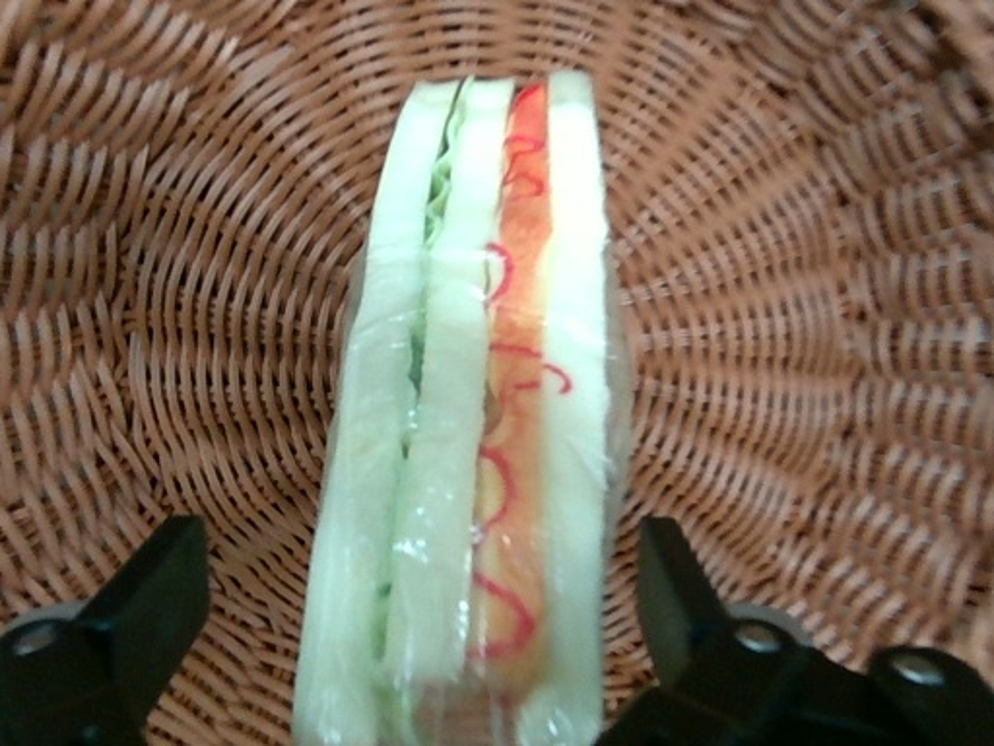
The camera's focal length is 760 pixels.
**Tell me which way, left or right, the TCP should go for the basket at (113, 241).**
Left

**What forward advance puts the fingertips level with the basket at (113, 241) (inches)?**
2.4 inches

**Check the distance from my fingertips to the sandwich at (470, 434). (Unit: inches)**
1.7 inches

